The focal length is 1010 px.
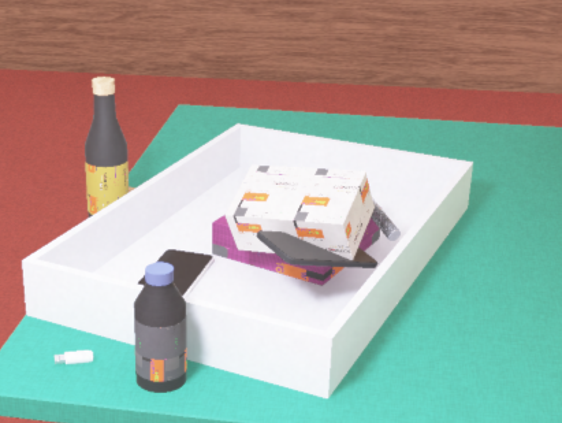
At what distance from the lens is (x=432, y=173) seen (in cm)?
159.0

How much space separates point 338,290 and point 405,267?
9.1cm

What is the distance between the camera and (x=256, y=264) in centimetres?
137.0

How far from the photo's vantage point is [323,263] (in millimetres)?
1225

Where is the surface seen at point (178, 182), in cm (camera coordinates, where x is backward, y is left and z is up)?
(-152.3, 15.5, 4.4)

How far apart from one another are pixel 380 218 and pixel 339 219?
178mm

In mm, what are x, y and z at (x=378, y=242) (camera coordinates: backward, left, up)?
(-1459, -139, -45)

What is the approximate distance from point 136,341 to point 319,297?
0.30m

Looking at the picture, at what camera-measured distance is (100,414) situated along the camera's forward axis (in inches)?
41.82

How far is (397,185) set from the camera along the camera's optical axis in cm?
162.1

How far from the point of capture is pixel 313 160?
1665 mm

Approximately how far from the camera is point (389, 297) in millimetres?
1251

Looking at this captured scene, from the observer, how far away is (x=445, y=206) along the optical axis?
4.741 ft

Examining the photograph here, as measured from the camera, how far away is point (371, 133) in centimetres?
192.1

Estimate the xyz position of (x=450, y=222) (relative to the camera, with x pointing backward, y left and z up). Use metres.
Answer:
(-1.501, -0.248, -0.016)
